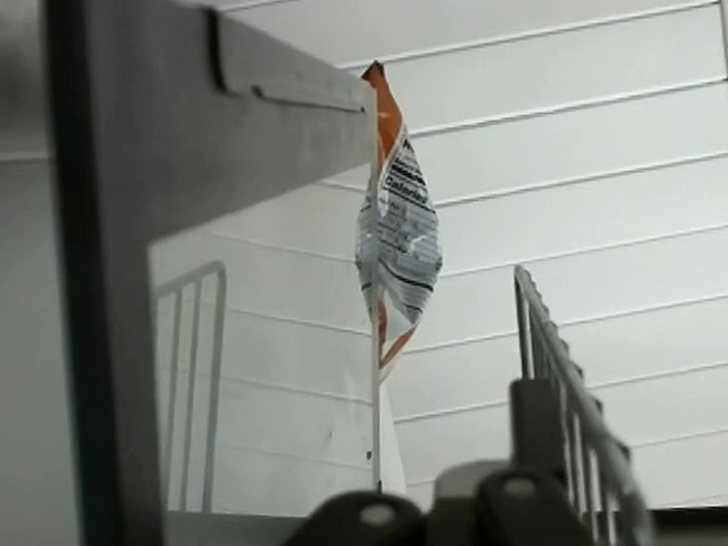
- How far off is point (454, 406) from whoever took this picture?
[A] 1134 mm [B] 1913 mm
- A
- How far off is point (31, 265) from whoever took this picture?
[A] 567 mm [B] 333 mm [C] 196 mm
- C
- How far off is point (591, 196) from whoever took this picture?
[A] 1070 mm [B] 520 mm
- A
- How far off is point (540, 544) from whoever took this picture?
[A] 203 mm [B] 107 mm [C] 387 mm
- B
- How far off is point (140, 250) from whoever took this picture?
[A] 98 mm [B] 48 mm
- A
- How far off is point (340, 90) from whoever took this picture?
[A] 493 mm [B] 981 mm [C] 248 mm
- C
